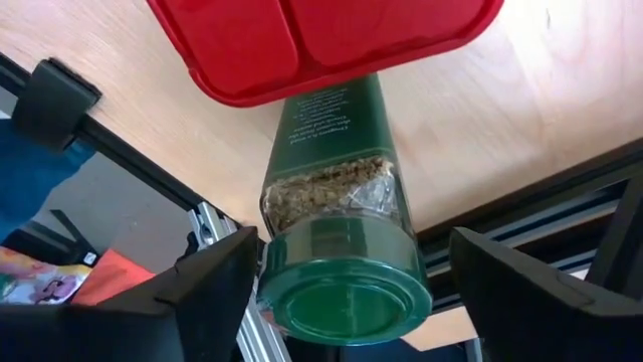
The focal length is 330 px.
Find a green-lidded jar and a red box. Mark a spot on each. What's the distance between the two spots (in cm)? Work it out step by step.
Green-lidded jar: at (345, 296), depth ≈ 8.0 cm
Red box: at (266, 49), depth ≈ 6.5 cm
Offset in the image plane ≈ 5.7 cm
Depth offset = 8.0 - 6.5 = 1.5 cm
Total distance = sqrt(offset in the image plane^2 + depth offset^2) = sqrt(5.7^2 + 1.5^2) = 5.9 cm
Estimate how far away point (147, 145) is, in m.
0.183
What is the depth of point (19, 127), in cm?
17.0
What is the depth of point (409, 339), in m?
0.331
